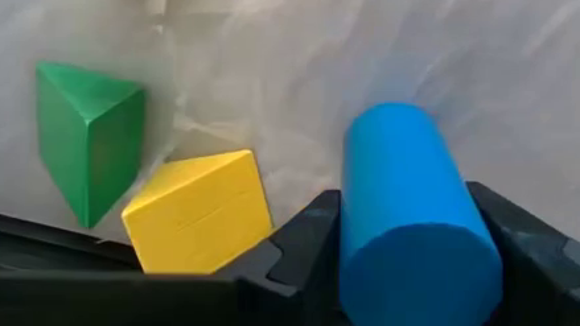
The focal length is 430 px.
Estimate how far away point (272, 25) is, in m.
0.116
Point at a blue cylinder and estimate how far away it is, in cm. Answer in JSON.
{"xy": [419, 259], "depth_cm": 7.4}
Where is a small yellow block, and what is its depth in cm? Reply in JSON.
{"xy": [197, 219], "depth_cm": 11.9}
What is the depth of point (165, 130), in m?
0.126
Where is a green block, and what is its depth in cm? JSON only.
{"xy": [91, 106], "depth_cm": 10.5}
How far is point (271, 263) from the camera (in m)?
0.063
